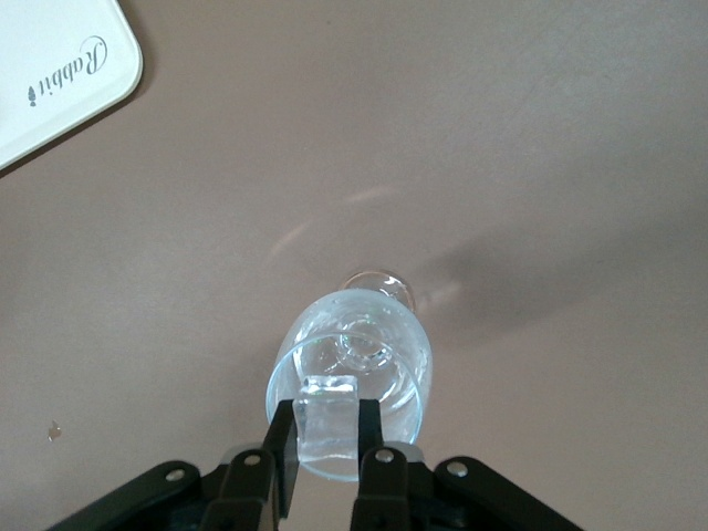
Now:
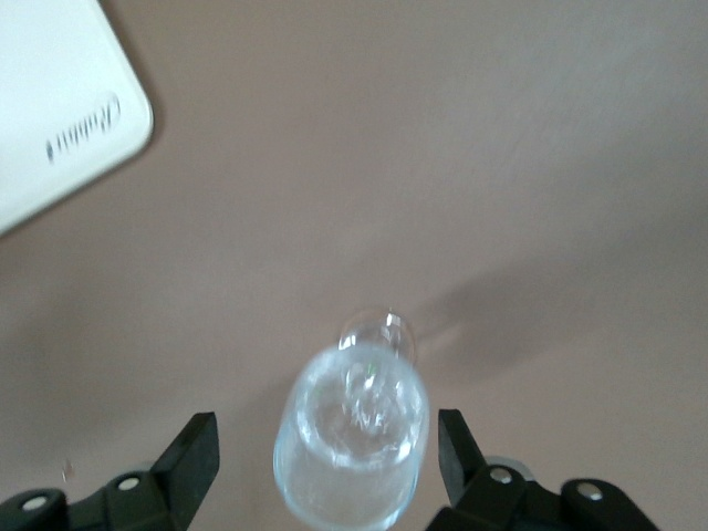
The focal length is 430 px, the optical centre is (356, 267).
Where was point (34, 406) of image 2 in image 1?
[19, 366]
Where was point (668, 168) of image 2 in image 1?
[686, 123]
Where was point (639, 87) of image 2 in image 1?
[660, 35]
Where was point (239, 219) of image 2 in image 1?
[233, 171]
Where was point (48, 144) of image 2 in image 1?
[30, 90]
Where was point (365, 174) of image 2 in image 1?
[367, 125]
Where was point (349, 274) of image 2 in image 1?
[347, 231]
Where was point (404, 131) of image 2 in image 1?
[409, 79]
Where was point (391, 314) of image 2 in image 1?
[391, 276]
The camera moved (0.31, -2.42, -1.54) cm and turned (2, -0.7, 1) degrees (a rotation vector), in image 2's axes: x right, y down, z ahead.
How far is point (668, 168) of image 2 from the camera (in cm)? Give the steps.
Same point in image 1: (686, 123)
Lens distortion: small
Without the rotation = (686, 123) rotated by (-2, 0.7, -1) degrees = (688, 132)
Disparity in y = 132 − 168 = -36 px
Pixels from centre = 132 − 267 = -135 px
Depth = (focal length × move down − pixels from centre × move ahead) / disparity = (430 × (-2.42) − (-135) × (-1.54)) / (-36) = (-1040.6 − 207.9) / (-36) = -1248.5 / (-36) = 34.7 cm
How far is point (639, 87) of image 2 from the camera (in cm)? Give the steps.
Same point in image 1: (660, 35)
Lens distortion: small
Without the rotation = (660, 35) rotated by (-2, 0.7, -1) degrees = (658, 47)
Disparity in y = 47 − 87 = -40 px
Pixels from centre = 47 − 267 = -220 px
Depth = (focal length × move down − pixels from centre × move ahead) / disparity = (430 × (-2.42) − (-220) × (-1.54)) / (-40) = (-1040.6 − 338.8) / (-40) = -1379.4 / (-40) = 34.5 cm
